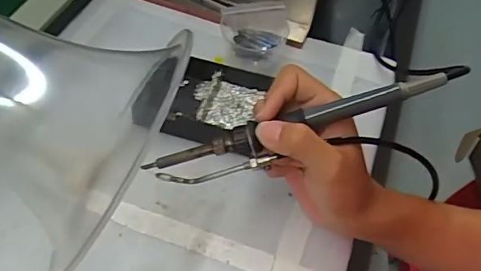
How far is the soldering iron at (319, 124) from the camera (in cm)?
32.0
